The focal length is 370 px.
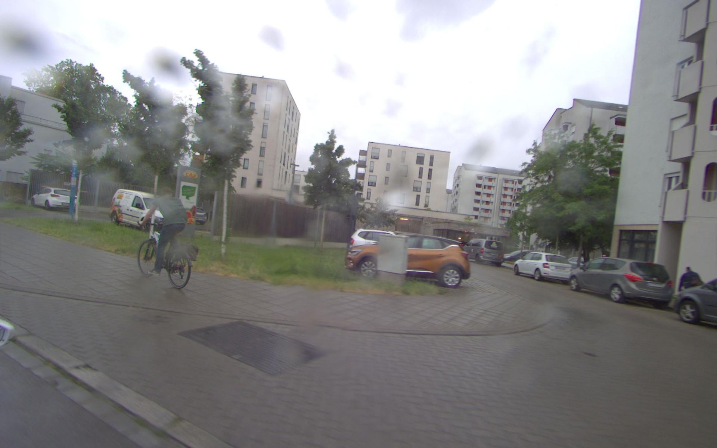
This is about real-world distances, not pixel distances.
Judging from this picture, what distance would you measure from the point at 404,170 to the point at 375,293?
7293 cm

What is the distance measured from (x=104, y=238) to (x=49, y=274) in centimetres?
570

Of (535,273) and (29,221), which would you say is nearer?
(29,221)

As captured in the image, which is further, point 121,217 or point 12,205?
point 12,205

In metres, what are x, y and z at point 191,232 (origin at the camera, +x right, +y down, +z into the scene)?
(-2.99, -0.02, 6.54)

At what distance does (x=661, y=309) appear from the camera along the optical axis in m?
13.1

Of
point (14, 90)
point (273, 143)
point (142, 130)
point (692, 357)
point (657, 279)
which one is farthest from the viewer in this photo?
point (273, 143)

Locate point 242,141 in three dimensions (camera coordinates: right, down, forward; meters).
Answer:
(-3.18, -2.41, 9.95)

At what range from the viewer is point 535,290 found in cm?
1417

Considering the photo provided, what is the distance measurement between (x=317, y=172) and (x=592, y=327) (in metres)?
14.0

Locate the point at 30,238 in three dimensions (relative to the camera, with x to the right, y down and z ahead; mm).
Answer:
(-9937, 116, 11123)

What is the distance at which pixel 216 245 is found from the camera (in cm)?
1668

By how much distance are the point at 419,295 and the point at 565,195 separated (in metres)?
21.0

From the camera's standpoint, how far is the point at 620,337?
23.2ft

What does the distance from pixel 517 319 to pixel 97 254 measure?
10037 mm

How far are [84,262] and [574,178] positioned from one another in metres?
28.7

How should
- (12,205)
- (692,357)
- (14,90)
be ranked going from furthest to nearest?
1. (14,90)
2. (12,205)
3. (692,357)

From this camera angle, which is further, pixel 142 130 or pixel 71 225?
pixel 71 225

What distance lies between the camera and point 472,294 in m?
10.6

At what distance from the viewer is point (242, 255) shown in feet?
44.2

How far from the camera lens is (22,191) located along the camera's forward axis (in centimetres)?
2683

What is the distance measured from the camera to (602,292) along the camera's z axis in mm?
14125

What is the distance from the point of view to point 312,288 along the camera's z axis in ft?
26.6
